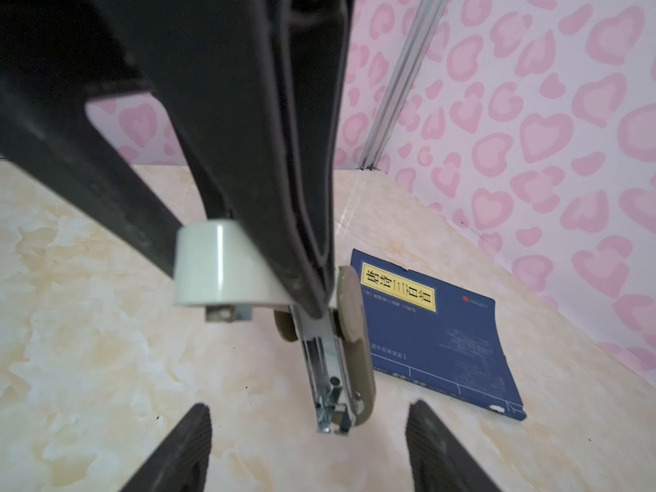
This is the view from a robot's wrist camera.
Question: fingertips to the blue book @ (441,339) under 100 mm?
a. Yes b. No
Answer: b

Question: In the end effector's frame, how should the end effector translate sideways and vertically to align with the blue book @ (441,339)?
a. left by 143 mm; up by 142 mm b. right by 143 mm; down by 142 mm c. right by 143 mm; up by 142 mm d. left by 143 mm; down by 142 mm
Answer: b

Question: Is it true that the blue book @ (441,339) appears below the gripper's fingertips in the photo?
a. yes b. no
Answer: b

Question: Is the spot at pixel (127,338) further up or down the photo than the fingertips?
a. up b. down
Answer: a

